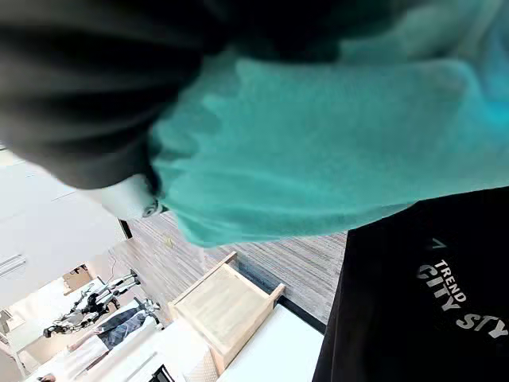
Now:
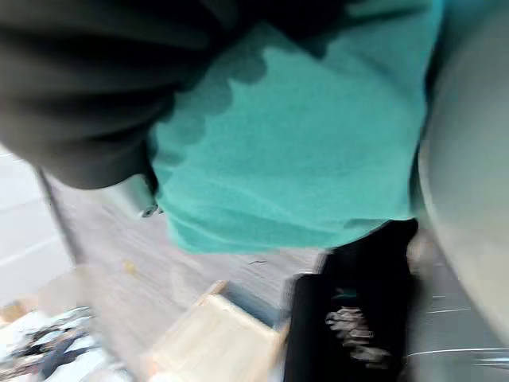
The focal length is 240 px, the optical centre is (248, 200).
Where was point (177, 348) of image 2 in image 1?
[195, 301]
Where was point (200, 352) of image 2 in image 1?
[212, 306]
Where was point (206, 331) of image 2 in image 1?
[218, 290]
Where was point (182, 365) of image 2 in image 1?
[197, 314]
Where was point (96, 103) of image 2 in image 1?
on the gripper
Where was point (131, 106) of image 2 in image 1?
on the gripper
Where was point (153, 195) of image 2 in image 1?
on the gripper
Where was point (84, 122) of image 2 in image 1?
on the gripper
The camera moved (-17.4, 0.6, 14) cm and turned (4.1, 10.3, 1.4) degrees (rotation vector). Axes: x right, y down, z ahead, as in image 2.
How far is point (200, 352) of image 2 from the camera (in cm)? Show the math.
In image 1: (212, 306)
Lens distortion: small
Without the rotation = (212, 306) rotated by (-4.1, -10.3, -1.4) degrees = (167, 334)
Shift in x = 167 - 200 = -33 px
Pixels from centre = 167 - 248 = -81 px
Depth = (focal length · move right - pixels from centre · move ahead) / shift = (240 · (-17.4) - (-81) · 14) / (-33) = (-4176 - (-1134)) / (-33) = -3042 / (-33) = 92.2 cm
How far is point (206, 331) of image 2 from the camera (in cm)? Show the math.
In image 1: (218, 290)
Lens distortion: small
Without the rotation = (218, 290) rotated by (-4.1, -10.3, -1.4) degrees = (174, 316)
Shift in x = 174 - 206 = -32 px
Pixels from centre = 174 - 248 = -74 px
Depth = (focal length · move right - pixels from centre · move ahead) / shift = (240 · (-17.4) - (-74) · 14) / (-32) = (-4176 - (-1036)) / (-32) = -3140 / (-32) = 98.1 cm
